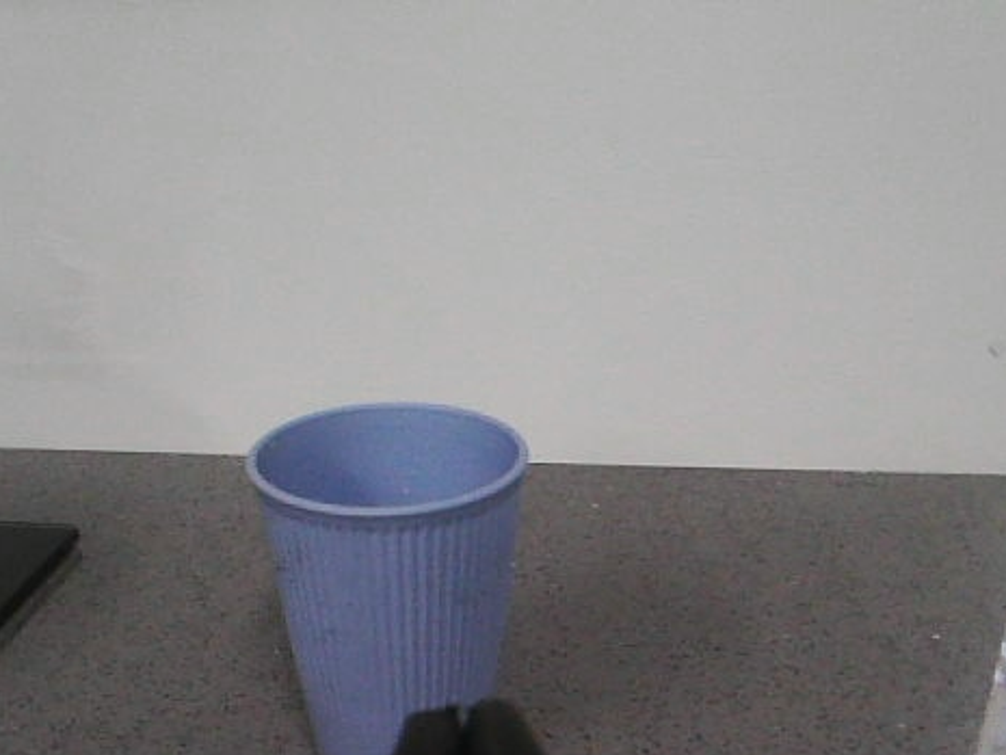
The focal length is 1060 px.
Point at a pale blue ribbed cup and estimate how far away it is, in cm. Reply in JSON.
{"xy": [412, 541], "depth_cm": 27.6}
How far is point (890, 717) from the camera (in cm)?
36.6
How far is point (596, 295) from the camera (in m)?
0.523
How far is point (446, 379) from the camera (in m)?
0.556
